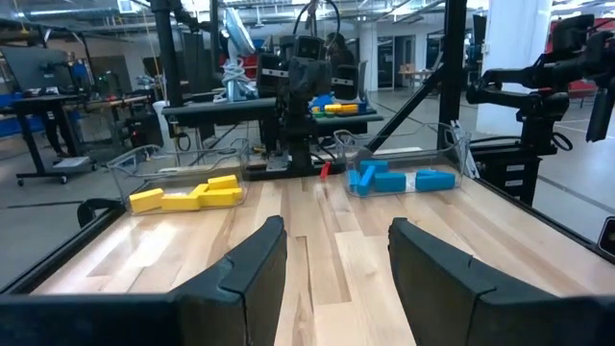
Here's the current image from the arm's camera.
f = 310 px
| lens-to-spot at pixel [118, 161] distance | 61.1 centimetres. |
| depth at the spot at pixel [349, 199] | 61.1 centimetres. |
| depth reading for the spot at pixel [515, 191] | 79.1 centimetres. |
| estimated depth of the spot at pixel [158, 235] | 51.8 centimetres. |
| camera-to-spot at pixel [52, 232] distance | 256.1 centimetres. |
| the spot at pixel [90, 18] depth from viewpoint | 440.5 centimetres. |
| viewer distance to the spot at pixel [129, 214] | 60.7 centimetres. |
